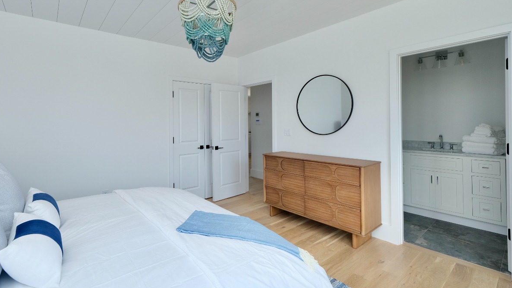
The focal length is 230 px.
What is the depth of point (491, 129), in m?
2.869
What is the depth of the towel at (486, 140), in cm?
292.5
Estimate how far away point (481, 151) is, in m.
2.890
